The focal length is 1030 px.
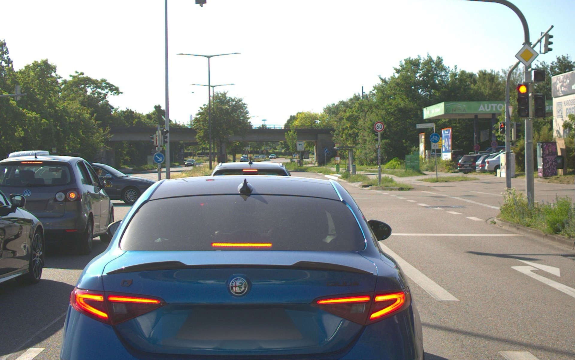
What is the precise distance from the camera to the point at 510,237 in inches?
814

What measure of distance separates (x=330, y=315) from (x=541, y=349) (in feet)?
14.1

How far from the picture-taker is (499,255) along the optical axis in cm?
1682

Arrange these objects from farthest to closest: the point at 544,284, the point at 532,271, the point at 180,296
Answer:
the point at 532,271
the point at 544,284
the point at 180,296

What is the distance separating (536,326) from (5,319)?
5066 mm

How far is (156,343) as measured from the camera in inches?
182

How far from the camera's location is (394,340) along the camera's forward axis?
4710 millimetres

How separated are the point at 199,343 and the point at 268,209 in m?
0.68

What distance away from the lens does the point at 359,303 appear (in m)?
4.64

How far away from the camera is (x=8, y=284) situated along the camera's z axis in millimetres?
10734

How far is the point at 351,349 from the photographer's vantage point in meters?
4.65

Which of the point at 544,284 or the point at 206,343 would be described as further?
the point at 544,284

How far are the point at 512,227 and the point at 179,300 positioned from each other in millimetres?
19611

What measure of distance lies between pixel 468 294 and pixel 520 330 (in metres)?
2.46

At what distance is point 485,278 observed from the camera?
1356 centimetres

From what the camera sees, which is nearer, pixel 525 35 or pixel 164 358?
pixel 164 358

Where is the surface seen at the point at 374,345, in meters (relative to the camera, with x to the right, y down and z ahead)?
(0.40, 0.76, 4.65)

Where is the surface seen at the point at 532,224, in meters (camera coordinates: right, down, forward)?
(5.36, 1.04, 22.23)

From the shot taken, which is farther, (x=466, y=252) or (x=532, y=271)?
(x=466, y=252)

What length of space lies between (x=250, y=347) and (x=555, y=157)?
2088 inches

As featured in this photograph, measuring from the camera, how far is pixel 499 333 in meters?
9.22

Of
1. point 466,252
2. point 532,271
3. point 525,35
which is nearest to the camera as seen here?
point 532,271

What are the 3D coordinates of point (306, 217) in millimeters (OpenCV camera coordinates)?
(109, 211, 5335)
